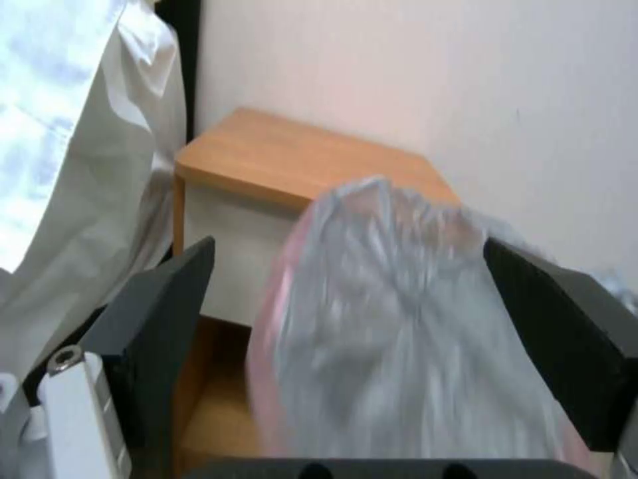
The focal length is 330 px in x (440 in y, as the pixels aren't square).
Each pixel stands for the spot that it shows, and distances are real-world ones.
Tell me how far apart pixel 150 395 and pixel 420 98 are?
0.676 meters

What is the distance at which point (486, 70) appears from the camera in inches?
25.19

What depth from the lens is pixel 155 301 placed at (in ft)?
0.280

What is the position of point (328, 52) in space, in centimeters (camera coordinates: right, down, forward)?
(1.8, -27.5, 63.6)

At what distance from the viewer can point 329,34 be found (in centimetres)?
62.6

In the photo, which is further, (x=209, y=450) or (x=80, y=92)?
(x=209, y=450)

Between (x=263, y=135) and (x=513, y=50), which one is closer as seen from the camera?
(x=263, y=135)

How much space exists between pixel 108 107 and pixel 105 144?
3.6cm

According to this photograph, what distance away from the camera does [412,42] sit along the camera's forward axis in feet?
2.059

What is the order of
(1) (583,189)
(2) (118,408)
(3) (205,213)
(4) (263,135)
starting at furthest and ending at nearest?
(1) (583,189)
(4) (263,135)
(3) (205,213)
(2) (118,408)

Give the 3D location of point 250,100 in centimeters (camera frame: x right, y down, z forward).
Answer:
(-14.2, -21.3, 66.7)

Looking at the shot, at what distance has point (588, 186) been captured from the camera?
70.6cm

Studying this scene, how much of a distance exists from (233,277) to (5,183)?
0.991ft

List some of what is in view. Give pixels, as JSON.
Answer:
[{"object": "bag", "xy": [412, 332]}]

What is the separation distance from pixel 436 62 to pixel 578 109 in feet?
1.004

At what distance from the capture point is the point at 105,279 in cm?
36.3

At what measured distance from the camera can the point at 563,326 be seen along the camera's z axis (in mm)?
86

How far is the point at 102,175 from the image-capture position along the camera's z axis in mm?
235
